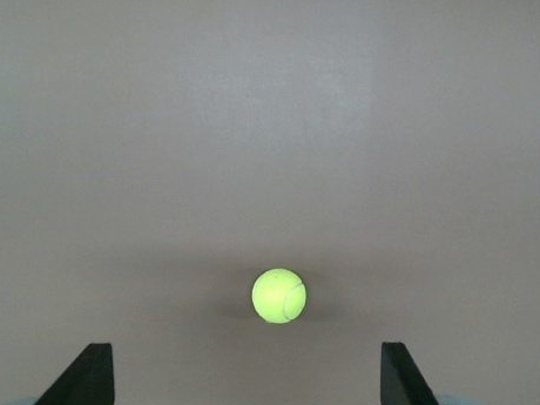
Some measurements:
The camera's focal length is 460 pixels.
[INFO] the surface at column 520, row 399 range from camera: 60.3 centimetres
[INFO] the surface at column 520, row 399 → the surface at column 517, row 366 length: 4.5 centimetres
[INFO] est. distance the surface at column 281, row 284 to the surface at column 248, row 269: 7.3 centimetres
